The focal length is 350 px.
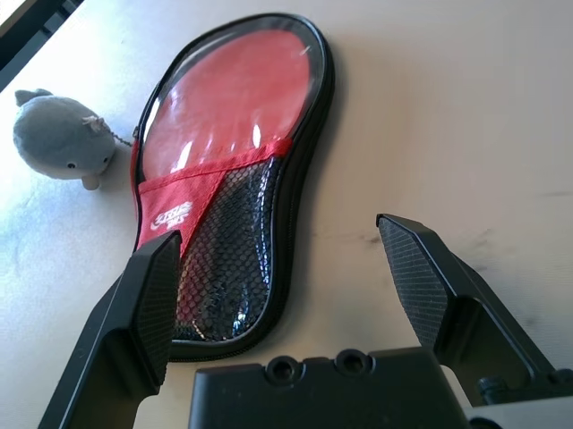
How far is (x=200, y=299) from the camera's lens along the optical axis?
19.2 cm

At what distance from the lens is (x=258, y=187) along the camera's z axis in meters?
0.21

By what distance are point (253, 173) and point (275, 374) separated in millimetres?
158

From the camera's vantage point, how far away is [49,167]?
287mm

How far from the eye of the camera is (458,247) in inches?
6.46

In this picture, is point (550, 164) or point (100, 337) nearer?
point (100, 337)

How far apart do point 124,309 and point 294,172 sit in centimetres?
14.1

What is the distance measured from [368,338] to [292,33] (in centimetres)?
22.6

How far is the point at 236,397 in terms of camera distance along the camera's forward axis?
0.06m

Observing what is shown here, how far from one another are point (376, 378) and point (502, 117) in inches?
6.85

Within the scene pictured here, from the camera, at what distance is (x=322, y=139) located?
9.17 inches

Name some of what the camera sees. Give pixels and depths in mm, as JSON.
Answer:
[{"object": "ping-pong paddle", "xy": [241, 97], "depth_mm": 259}]

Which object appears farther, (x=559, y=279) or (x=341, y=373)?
(x=559, y=279)

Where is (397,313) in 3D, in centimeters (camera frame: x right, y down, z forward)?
(5.5, 4.7, 16.5)

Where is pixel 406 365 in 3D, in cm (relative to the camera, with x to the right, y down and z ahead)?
(2.2, 2.7, 6.3)

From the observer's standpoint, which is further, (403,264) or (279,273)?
(279,273)

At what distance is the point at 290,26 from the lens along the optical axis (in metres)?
0.28

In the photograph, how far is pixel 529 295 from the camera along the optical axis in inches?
5.65
